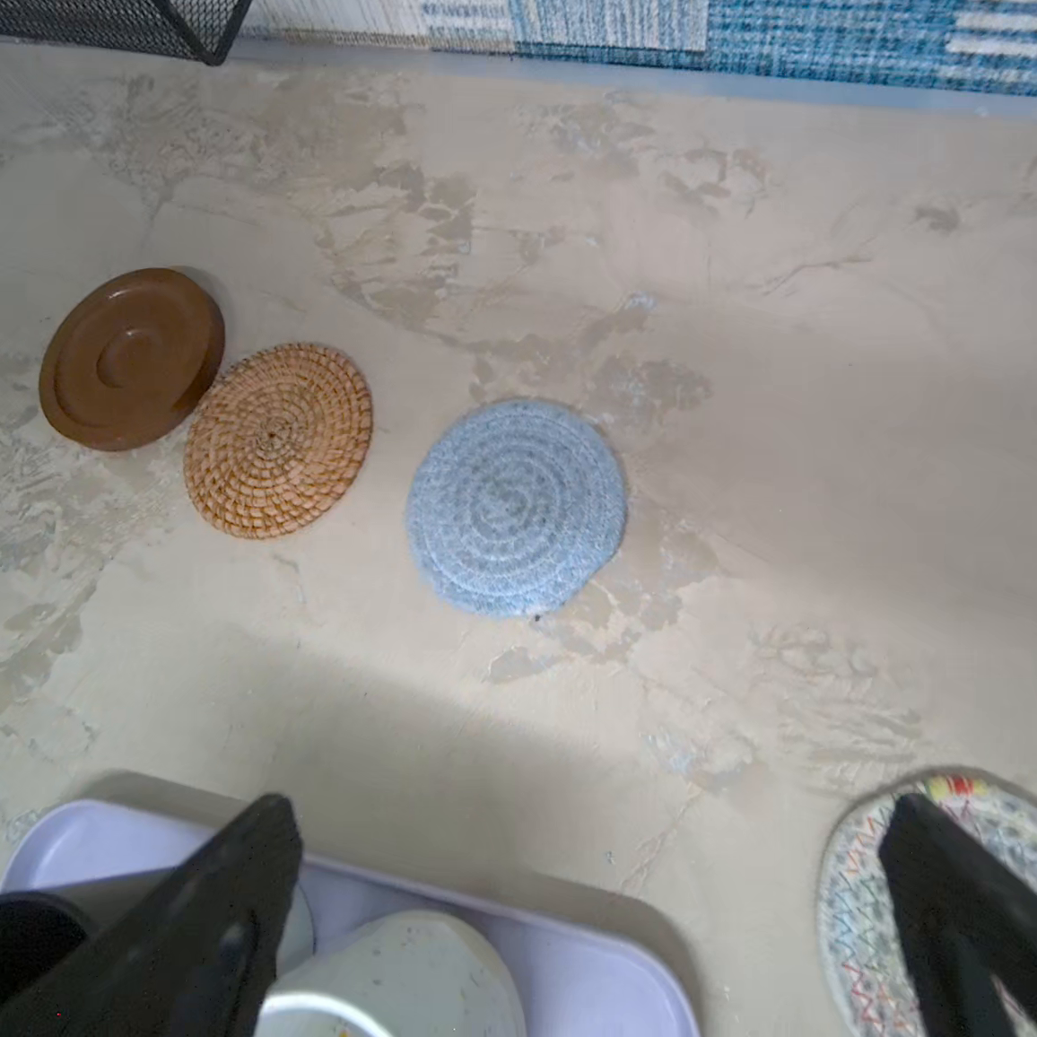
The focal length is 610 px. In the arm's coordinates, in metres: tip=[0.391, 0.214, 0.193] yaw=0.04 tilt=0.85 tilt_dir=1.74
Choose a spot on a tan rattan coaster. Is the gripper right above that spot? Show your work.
Tan rattan coaster: at (281, 433)
Spot straight below the gripper: (645, 780)
Offset right in the image ≈ -0.191 m
Offset up in the image ≈ 0.163 m
Image right, in the arm's axes = (cos(yaw), sin(yaw)) = (cos(0.04), sin(0.04)) = (0.999, 0.040)
Image up, in the arm's axes = (-sin(yaw), cos(yaw)) = (-0.040, 0.999)
Move = offset right * image right + offset up * image up = -0.191 * (0.999, 0.040) + 0.163 * (-0.040, 0.999) = (-0.197, 0.155) m
New position = tip + move = (0.391, 0.214) + (-0.197, 0.155) = (0.194, 0.369) m
Length of the move = sqrt((-0.197)^2 + 0.155^2) = 0.251 m
Lined up (within 0.02 m)? 0.251 >= 0.02, so no
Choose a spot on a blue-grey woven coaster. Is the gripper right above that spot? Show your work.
Blue-grey woven coaster: at (514, 518)
Spot straight below the gripper: (645, 780)
Offset right in the image ≈ -0.059 m
Offset up in the image ≈ 0.109 m
Image right, in the arm's axes = (cos(yaw), sin(yaw)) = (cos(0.04), sin(0.04)) = (0.999, 0.040)
Image up, in the arm's axes = (-sin(yaw), cos(yaw)) = (-0.040, 0.999)
Move = offset right * image right + offset up * image up = -0.059 * (0.999, 0.040) + 0.109 * (-0.040, 0.999) = (-0.063, 0.107) m
New position = tip + move = (0.391, 0.214) + (-0.063, 0.107) = (0.328, 0.321) m
Length of the move = sqrt((-0.063)^2 + 0.107^2) = 0.124 m
Lined up (within 0.02 m)? 0.124 >= 0.02, so no
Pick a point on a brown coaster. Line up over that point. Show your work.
Brown coaster: at (137, 347)
Spot straight below the gripper: (645, 780)
Offset right in the image ≈ -0.292 m
Offset up in the image ≈ 0.222 m
Image right, in the arm's axes = (cos(yaw), sin(yaw)) = (cos(0.04), sin(0.04)) = (0.999, 0.040)
Image up, in the arm's axes = (-sin(yaw), cos(yaw)) = (-0.040, 0.999)
Move = offset right * image right + offset up * image up = -0.292 * (0.999, 0.040) + 0.222 * (-0.040, 0.999) = (-0.301, 0.210) m
New position = tip + move = (0.391, 0.214) + (-0.301, 0.210) = (0.090, 0.424) m
Length of the move = sqrt((-0.301)^2 + 0.210^2) = 0.367 m
Lined up to begin with (within 0.02 m)? 0.367 >= 0.02, so no
